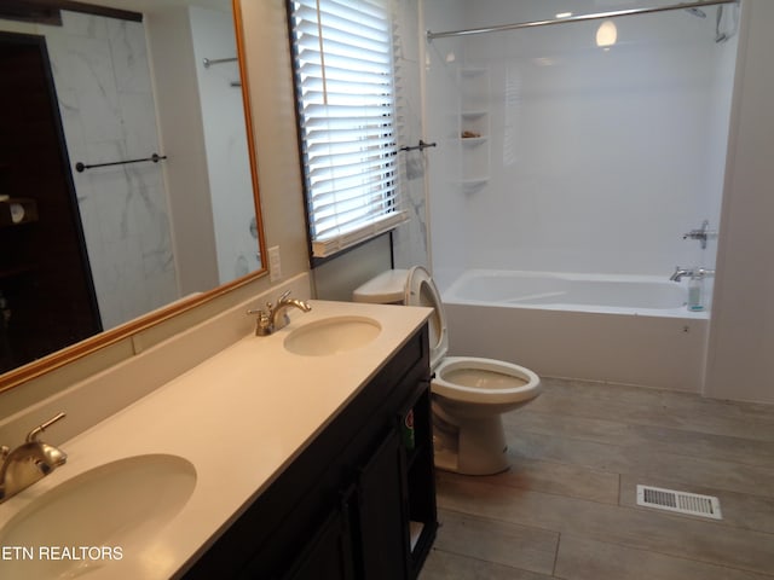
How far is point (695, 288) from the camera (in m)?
3.295
